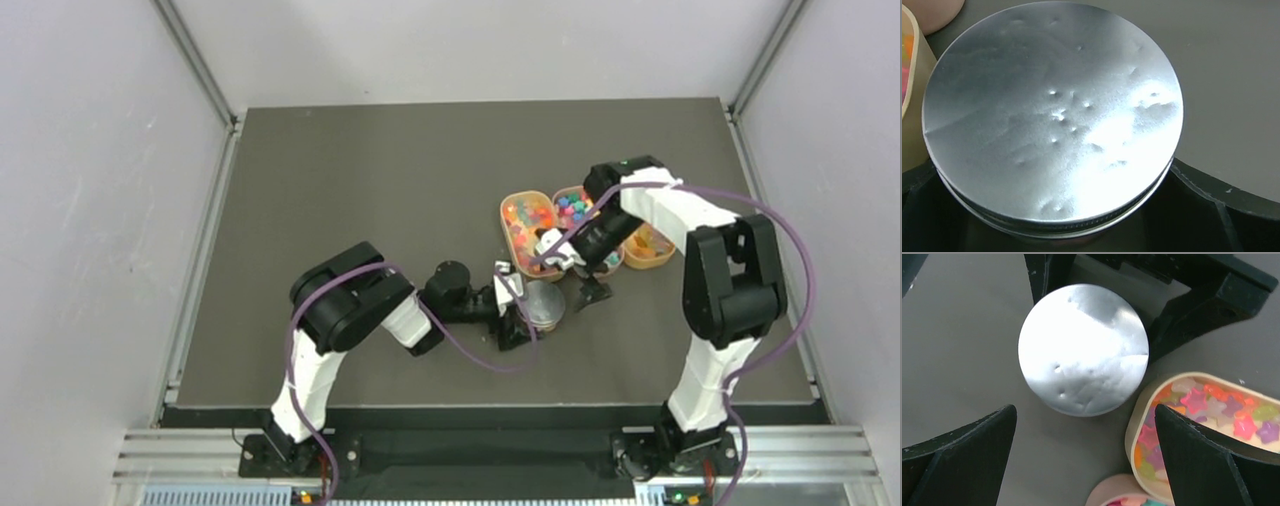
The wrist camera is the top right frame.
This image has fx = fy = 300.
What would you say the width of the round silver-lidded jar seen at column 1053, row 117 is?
7.5cm
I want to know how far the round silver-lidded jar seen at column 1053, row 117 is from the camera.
8.5cm
